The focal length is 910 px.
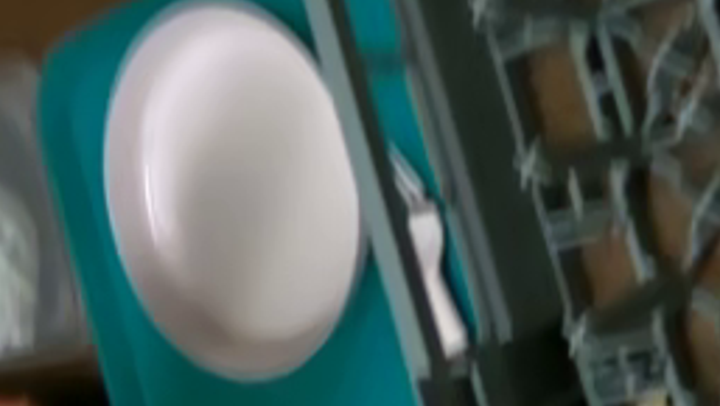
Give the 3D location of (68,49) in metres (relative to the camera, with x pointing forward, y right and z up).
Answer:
(0.550, -0.162, 0.088)

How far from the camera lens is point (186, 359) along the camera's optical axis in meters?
0.540

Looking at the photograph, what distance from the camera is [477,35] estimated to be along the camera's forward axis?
13.80 inches

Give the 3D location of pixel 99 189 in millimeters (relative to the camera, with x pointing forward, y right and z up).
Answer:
(573, -152, 8)

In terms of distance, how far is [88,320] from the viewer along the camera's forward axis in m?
0.587

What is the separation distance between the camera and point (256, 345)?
1.585 feet

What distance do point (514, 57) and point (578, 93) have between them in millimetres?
30

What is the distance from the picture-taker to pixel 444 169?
0.323 metres

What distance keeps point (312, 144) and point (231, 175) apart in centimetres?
6.2

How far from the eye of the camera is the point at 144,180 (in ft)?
1.729

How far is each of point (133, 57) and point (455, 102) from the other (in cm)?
22.8

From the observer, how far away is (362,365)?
1.467 ft

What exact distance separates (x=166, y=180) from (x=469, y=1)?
0.757ft

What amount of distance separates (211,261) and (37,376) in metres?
0.216

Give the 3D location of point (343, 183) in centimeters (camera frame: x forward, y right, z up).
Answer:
(43.2, -0.6, 0.9)

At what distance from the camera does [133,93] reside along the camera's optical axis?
509 mm

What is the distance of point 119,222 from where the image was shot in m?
0.529

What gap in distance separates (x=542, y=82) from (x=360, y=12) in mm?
103
